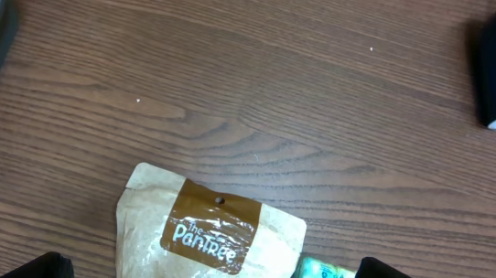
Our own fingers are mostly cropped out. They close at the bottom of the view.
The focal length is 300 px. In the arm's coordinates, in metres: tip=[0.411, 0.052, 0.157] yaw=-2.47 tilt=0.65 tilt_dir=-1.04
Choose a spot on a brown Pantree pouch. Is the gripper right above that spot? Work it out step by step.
Brown Pantree pouch: at (209, 245)
Going straight down, the gripper lands at: (191, 241)
Gap right in the image ~ 0.014 m
Gap up in the image ~ -0.003 m
Image right, in the arm's axes = (cos(yaw), sin(yaw)) = (cos(-2.47), sin(-2.47)) = (-0.783, -0.622)
Image up, in the arm's axes = (-sin(yaw), cos(yaw)) = (0.622, -0.783)
Move = gap right * image right + gap up * image up = 0.014 * (-0.783, -0.622) + (-0.003) * (0.622, -0.783) = (-0.013, -0.006) m
New position = tip + move = (0.411, 0.052) + (-0.013, -0.006) = (0.398, 0.046) m
Length of the move = sqrt((-0.013)**2 + (-0.006)**2) = 0.014 m
Lined up (within 0.02 m)? 0.014 < 0.02, so yes
